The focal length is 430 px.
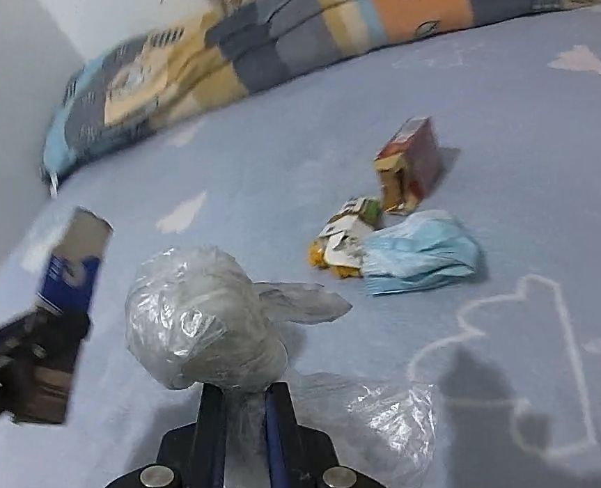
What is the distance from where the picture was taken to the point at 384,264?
0.295 m

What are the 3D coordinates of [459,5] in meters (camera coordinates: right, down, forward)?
(0.289, -0.415, 0.625)

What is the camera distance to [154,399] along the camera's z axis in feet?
1.030

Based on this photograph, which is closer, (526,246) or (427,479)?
(427,479)

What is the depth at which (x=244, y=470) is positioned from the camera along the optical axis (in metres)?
0.105

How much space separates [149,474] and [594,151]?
1.371 ft

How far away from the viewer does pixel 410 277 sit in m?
0.292

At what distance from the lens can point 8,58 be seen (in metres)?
0.896

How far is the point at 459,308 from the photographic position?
27.1 centimetres

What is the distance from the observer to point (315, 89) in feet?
2.256

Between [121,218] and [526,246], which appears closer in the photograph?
[526,246]

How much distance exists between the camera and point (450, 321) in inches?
10.50

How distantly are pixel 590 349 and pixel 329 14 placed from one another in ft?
2.251

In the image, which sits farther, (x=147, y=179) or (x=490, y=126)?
(x=147, y=179)

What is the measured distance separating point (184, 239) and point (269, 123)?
0.857ft

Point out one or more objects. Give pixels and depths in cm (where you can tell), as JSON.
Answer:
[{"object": "torn carton", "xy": [348, 239], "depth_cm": 33.3}, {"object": "clear plastic bag", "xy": [205, 329]}, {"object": "blue face mask", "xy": [421, 260], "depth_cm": 28.2}, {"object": "small brown box", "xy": [411, 162], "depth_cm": 34.5}]

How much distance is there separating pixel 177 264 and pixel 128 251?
1.511 ft

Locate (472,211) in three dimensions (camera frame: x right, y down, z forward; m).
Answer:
(0.143, -0.028, 0.332)
